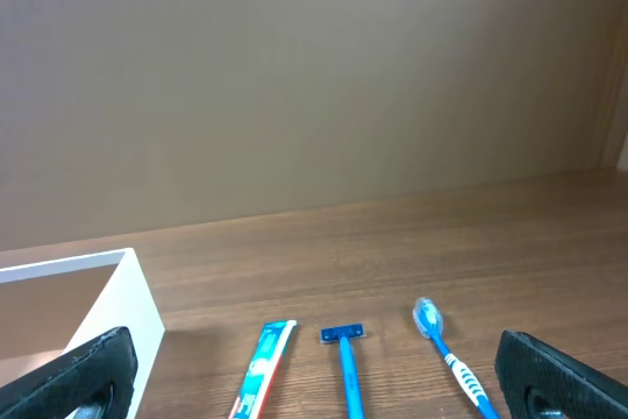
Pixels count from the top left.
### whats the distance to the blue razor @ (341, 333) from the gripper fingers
around 27.0 cm

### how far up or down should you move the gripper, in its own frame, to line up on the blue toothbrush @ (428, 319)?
16.2 cm down

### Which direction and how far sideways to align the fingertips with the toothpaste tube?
4.8 cm to the left

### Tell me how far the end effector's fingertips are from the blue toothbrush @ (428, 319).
around 27.1 cm

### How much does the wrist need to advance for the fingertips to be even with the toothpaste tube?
around 20.5 cm

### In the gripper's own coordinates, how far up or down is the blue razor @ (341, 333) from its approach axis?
18.1 cm down

